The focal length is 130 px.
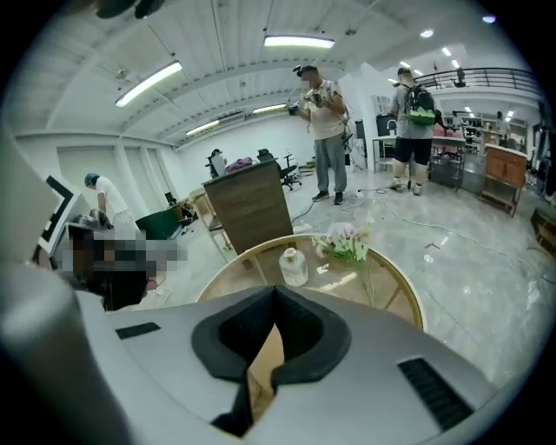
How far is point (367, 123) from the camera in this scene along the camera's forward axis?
7.412 ft

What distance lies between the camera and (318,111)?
3.828 ft

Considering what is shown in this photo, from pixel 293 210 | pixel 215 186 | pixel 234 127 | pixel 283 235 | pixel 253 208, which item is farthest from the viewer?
pixel 234 127

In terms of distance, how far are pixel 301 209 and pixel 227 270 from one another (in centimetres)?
145.4

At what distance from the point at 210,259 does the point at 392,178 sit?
10.517ft

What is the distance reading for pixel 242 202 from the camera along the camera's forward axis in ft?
2.69

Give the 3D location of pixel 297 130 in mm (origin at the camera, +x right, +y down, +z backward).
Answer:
(875, -3706, -4824)

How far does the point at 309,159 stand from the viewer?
546.5 cm

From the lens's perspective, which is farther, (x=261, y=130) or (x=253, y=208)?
(x=261, y=130)

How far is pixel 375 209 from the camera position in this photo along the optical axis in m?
1.27

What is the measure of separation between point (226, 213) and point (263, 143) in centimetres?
498.2

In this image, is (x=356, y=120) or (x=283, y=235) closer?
(x=283, y=235)

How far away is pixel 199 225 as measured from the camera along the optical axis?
2.45m

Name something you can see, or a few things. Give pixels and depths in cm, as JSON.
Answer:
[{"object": "container", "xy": [294, 266], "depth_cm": 31.8}, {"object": "wooden cabinet", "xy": [251, 206], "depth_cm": 84.4}]

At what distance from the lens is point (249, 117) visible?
4211 mm

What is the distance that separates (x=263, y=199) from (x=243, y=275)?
0.51m

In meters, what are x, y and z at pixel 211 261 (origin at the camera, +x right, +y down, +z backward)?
(-0.700, 0.447, -1.299)

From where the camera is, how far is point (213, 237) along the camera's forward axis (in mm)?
986
